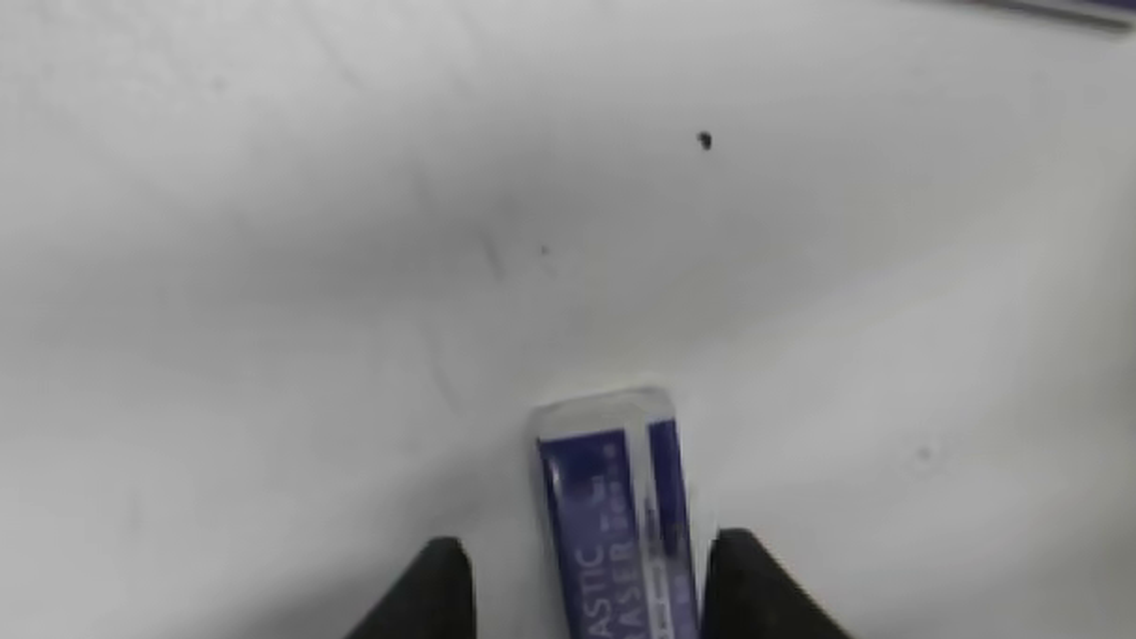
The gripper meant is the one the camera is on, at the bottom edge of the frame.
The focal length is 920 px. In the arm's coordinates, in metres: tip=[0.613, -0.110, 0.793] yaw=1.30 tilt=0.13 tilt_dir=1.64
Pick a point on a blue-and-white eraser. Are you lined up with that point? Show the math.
Blue-and-white eraser: at (615, 553)
Where the gripper would land: (584, 570)
Gap right in the picture: about 0.005 m
Gap up in the picture: about 0.002 m
Picture right, in the arm's axes = (cos(yaw), sin(yaw)) = (cos(1.30), sin(1.30)) = (0.267, 0.964)
Picture up, in the arm's axes = (-sin(yaw), cos(yaw)) = (-0.964, 0.267)
Move = gap right * picture right + gap up * picture up = 0.005 * (0.267, 0.964) + 0.002 * (-0.964, 0.267) = (-0.001, 0.005) m
Target = tip + move = (0.613, -0.110) + (-0.001, 0.005) = (0.612, -0.105) m
Distance to move = sqrt((-0.001)^2 + 0.005^2) = 0.005 m
Lined up (within 0.02 m)? 0.005 < 0.02, so yes
